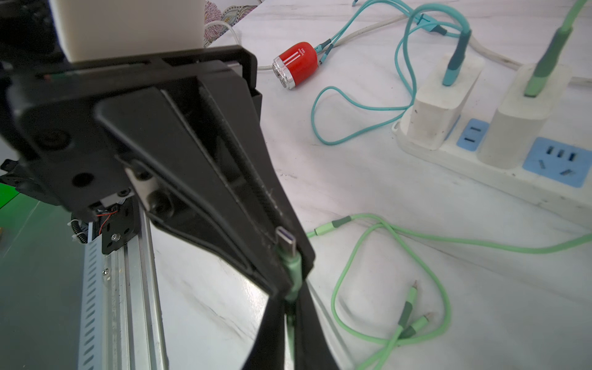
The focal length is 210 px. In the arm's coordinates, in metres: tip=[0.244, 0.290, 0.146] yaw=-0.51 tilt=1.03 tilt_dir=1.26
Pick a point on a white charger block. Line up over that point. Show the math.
White charger block: pixel (519, 118)
Spot straight below the gripper: (290, 295)
Gap right in the image ≈ 0.147 m
Gap up in the image ≈ 0.098 m
Image right, in the arm's axes = (cos(yaw), sin(yaw)) = (cos(-0.51), sin(-0.51)) = (0.873, -0.488)
Image up, in the arm's axes = (-sin(yaw), cos(yaw)) = (0.488, 0.873)
Move = gap right × image right + gap up × image up = 0.147 × (0.873, -0.488) + 0.098 × (0.488, 0.873) = (0.176, 0.014) m
Goal = tip + move = (0.244, 0.290) + (0.176, 0.014) = (0.420, 0.304) m
Length of the move = √(0.176² + 0.014²) = 0.177 m
Lined up already (within 0.02 m)? 0.177 ≥ 0.02, so no
